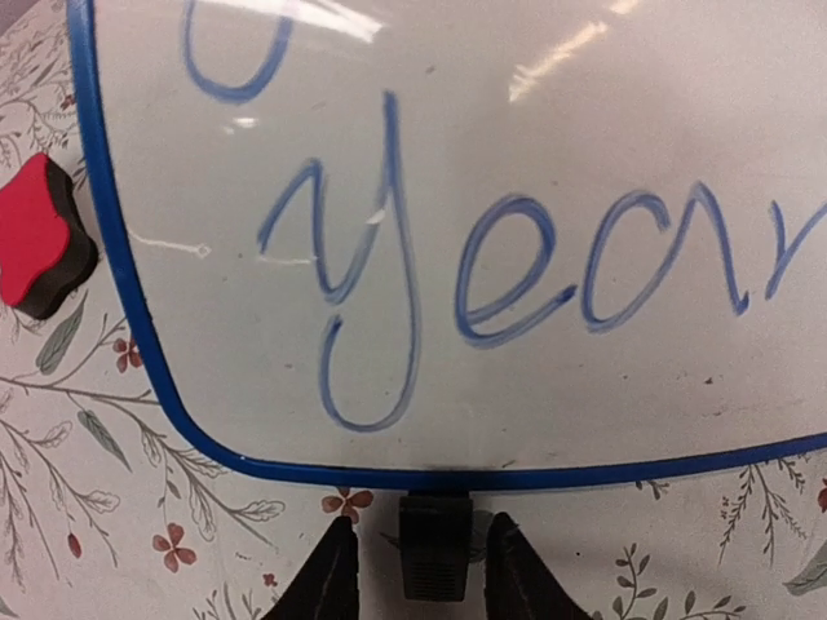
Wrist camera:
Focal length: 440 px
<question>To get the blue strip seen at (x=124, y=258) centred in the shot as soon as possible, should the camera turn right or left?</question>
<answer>Left.</answer>
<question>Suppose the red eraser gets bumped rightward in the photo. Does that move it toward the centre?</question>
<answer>Yes.</answer>
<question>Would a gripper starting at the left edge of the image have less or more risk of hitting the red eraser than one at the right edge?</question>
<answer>More.</answer>
